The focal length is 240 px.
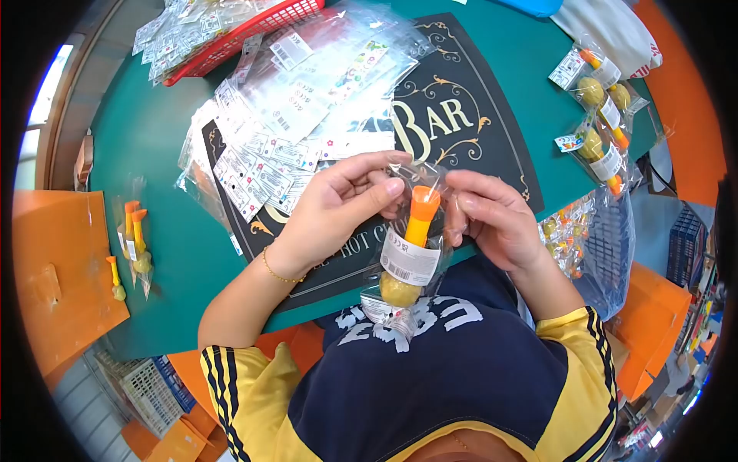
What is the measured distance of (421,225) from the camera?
20.0 cm

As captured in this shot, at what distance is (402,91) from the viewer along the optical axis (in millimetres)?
232

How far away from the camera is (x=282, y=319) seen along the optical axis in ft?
0.964

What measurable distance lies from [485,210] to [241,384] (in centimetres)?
30.8

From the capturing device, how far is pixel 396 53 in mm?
219

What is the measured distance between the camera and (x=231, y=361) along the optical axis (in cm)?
22.0

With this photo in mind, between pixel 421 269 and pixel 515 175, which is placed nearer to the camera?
pixel 421 269

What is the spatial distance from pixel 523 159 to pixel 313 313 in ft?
1.084

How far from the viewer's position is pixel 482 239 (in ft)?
0.782

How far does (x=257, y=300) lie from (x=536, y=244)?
28.6 centimetres

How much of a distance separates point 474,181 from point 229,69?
367mm

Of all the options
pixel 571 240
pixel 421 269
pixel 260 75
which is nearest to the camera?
pixel 421 269

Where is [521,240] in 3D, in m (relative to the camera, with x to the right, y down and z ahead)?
(0.130, 0.006, 0.181)

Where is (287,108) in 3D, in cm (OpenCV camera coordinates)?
(-10.5, -14.9, 24.2)

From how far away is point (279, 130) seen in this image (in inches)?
9.73

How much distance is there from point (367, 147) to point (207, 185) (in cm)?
23.8

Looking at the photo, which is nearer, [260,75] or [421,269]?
[421,269]

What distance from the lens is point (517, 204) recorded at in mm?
189

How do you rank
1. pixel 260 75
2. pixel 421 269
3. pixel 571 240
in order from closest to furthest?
pixel 421 269, pixel 260 75, pixel 571 240

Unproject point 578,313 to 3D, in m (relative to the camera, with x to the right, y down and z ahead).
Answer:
(0.293, 0.115, 0.229)

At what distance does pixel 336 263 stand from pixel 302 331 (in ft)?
1.251

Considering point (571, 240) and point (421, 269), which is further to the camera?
point (571, 240)

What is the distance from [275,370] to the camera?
0.789ft
